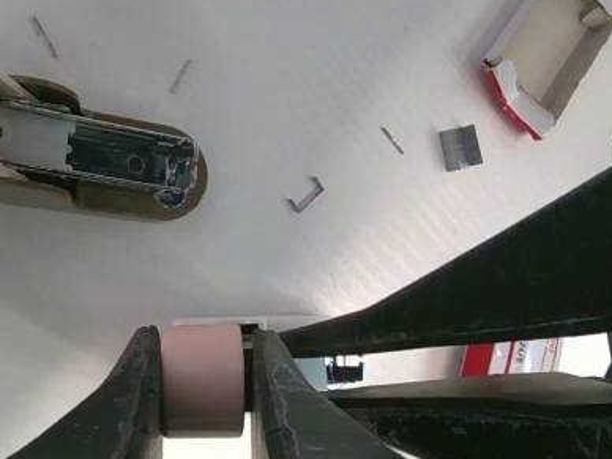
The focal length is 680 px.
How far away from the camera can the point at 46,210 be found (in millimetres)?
177

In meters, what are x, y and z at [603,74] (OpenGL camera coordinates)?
(0.127, 0.066, -0.316)

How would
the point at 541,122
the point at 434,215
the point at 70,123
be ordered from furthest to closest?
the point at 541,122, the point at 434,215, the point at 70,123

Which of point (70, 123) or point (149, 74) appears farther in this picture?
point (149, 74)

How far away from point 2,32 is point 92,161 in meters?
0.045

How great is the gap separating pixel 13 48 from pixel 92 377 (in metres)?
0.092

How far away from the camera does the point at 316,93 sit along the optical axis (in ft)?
0.757

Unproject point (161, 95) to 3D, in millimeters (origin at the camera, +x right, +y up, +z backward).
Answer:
(-43, 39, -200)

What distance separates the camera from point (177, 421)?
4.86 inches

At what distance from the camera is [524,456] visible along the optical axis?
11.1 cm

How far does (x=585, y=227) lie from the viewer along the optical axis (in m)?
0.098

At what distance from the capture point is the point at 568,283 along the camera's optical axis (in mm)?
101

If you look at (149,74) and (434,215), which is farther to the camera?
(434,215)

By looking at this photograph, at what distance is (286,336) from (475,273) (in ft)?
0.168

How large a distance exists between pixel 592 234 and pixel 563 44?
22.9 cm

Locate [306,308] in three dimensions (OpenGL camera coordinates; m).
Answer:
(-0.001, -0.025, -0.220)

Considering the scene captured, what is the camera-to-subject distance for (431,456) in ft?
0.407

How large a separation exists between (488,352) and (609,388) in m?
0.112

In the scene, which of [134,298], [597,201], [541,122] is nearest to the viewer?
[597,201]

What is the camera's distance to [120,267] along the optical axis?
0.187 m

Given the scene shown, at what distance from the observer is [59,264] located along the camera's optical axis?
0.177m

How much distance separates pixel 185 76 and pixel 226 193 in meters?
0.037

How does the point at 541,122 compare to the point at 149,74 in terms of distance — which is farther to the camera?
the point at 541,122
